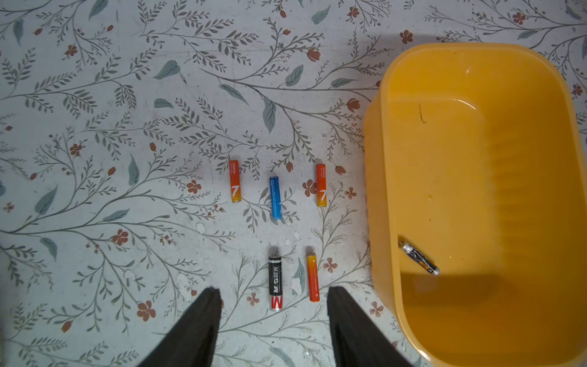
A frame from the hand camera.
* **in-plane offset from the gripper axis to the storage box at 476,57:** 0.174 m to the right, 0.098 m up
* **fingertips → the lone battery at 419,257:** 0.183 m
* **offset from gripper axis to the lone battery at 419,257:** 0.142 m to the right, 0.071 m down
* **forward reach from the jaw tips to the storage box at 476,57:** 0.146 m
